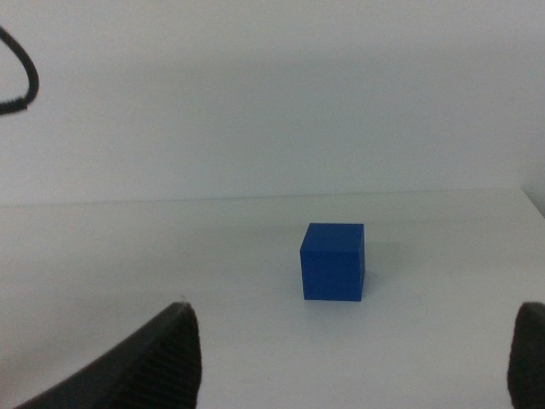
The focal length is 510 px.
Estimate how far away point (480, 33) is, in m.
0.57
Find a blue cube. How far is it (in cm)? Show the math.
Location: (332, 249)
Endpoints: (332, 224), (332, 299)
Size in pixels = 299 - 224 = 75 px
True size ≈ 6.5 cm
Distance = focal length × true size / size in pixels = 510 × 6.5 / 75 = 44.2 cm
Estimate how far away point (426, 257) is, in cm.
50.6
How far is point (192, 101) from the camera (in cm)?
61.2
